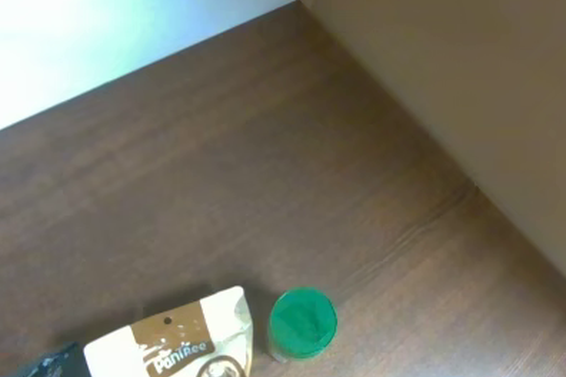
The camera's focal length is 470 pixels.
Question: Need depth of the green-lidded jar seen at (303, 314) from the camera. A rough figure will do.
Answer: Its depth is about 18 in.

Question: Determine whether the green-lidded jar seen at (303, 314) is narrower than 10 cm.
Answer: Yes.

